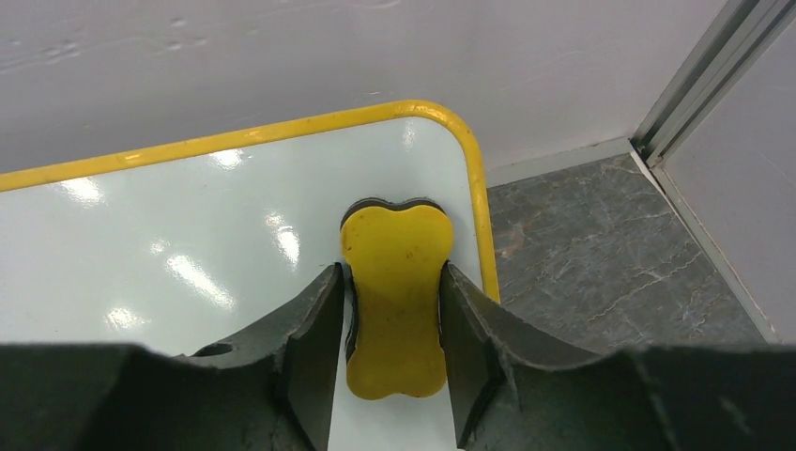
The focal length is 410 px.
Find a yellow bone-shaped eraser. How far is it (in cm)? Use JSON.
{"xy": [396, 235], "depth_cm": 13.7}
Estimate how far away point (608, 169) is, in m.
0.366
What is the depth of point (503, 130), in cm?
34.0
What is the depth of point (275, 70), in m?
0.240
